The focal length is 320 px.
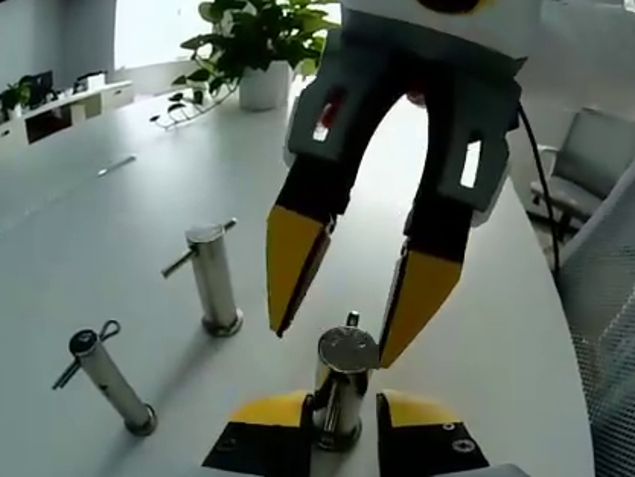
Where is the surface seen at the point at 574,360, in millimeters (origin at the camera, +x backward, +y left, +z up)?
(-161, -178, -83)

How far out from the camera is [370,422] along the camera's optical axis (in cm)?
13.7

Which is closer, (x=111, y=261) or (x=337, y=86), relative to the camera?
(x=337, y=86)

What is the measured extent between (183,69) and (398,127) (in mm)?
3053

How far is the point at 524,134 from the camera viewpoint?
190.5 centimetres

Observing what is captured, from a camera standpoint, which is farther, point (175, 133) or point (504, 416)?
point (175, 133)

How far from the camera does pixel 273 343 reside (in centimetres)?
17.7

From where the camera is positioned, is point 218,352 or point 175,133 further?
point 175,133

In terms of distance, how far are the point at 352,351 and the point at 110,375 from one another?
93 millimetres

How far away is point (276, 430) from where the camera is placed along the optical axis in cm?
7.8

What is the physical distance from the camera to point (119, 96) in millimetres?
2493

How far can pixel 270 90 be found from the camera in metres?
0.719

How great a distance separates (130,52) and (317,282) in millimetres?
4245

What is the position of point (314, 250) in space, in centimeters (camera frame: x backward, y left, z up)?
(-11.7, 0.1, -0.4)

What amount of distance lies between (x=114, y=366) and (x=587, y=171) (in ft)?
6.946

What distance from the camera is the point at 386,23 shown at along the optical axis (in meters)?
0.098

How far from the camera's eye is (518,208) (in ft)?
1.203
